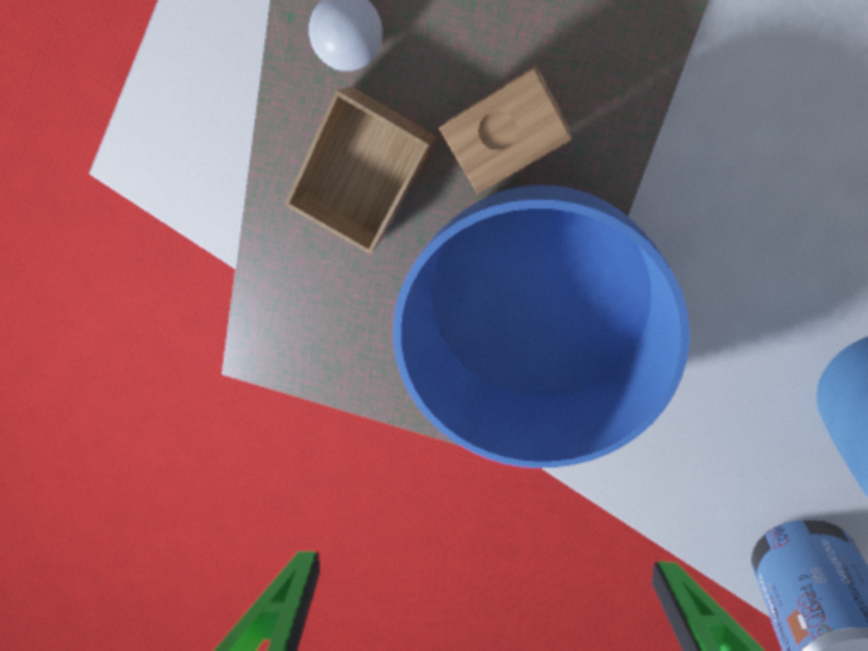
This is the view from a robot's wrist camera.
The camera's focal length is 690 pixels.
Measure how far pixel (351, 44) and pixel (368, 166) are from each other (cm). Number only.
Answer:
8.4
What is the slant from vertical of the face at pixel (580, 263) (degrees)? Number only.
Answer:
90
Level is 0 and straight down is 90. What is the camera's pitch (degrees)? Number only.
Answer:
65
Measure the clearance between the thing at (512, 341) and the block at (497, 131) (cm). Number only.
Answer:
0.5
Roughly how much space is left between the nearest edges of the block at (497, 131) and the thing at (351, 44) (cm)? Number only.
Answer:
5.7
